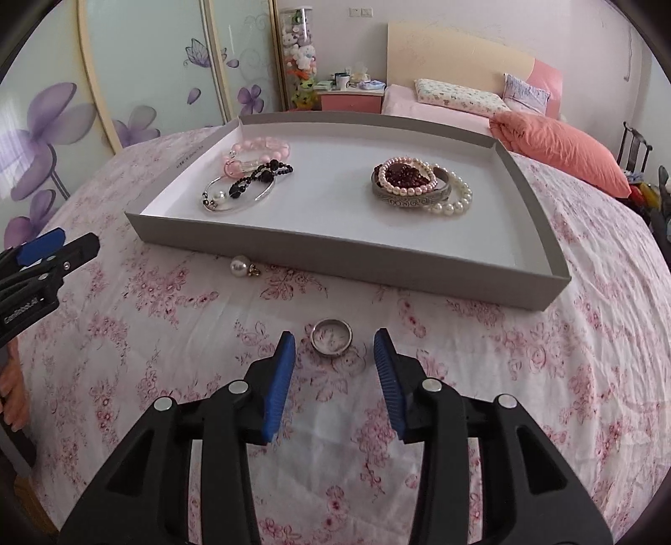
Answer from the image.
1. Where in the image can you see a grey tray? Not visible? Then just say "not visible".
(344, 251)
